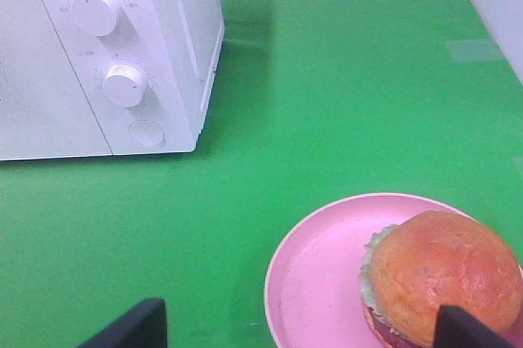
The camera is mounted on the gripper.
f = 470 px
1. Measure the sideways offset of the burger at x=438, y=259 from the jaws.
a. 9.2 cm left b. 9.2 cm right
b
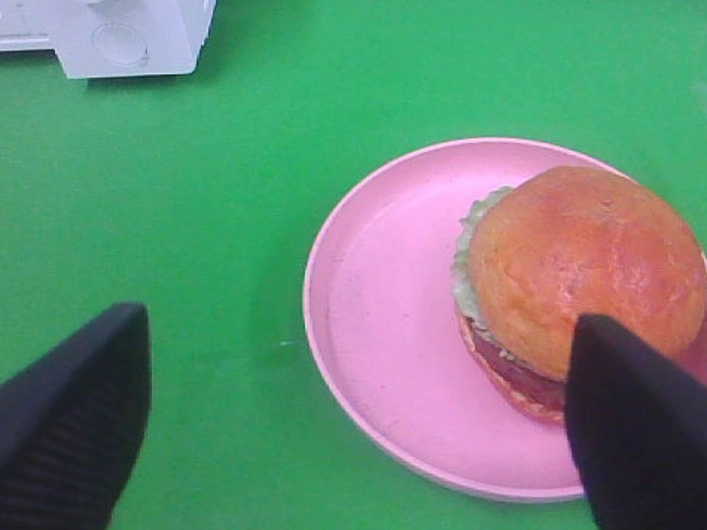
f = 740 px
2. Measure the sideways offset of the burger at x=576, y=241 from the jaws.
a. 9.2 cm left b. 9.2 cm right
b
